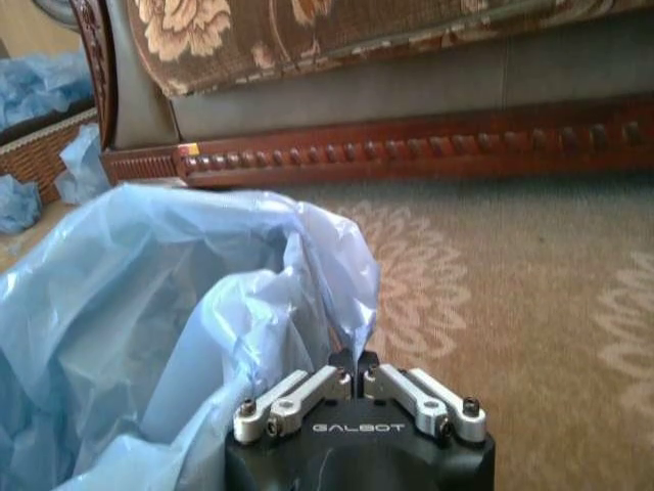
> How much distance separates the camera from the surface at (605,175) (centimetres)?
Approx. 62.0 centimetres
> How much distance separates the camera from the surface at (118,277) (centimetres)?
Approx. 20.9 centimetres
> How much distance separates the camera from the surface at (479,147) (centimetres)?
Approx. 55.8 centimetres
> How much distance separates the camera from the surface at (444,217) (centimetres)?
Approx. 66.0 centimetres
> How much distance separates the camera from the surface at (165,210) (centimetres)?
Approx. 21.6 centimetres
